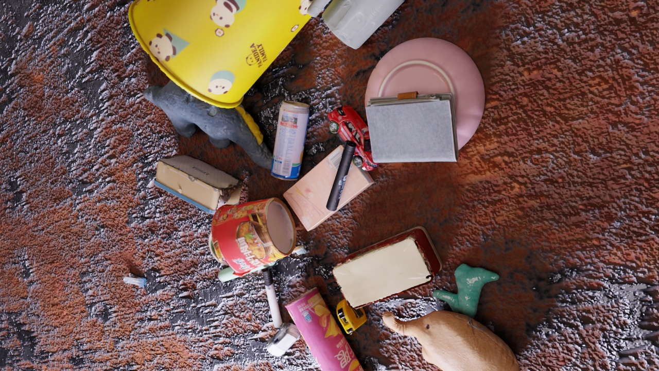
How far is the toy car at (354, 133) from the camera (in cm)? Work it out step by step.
Edges: (333, 109), (376, 167)
Actual size across the view ≈ 11.9 cm
Size in the image = √((376 − 333)² + (167 − 109)²) = 72 px
Focal length ≈ 470 px
Distance from the camera = focal length × actual size ÷ size in the image = 470 × 11.9 ÷ 72 = 77.7 cm
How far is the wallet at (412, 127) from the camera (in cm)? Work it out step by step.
Edges: (368, 126), (455, 126)
Actual size across the view ≈ 13.0 cm
Size in the image = 455 − 368 = 87 px
Distance from the camera = focal length × actual size ÷ size in the image = 470 × 13.0 ÷ 87 = 70.2 cm
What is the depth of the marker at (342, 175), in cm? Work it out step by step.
Edges: (352, 141), (330, 210)
Actual size across the view ≈ 12.0 cm
Size in the image = √((352 − 330)² + (210 − 141)²) = 72 px
Distance from the camera = focal length × actual size ÷ size in the image = 470 × 12.0 ÷ 72 = 78.3 cm
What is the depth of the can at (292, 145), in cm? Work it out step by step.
Edges: (295, 101), (284, 179)
Actual size across the view ≈ 14.1 cm
Size in the image = √((295 − 284)² + (179 − 101)²) = 79 px
Distance from the camera = focal length × actual size ÷ size in the image = 470 × 14.1 ÷ 79 = 83.9 cm
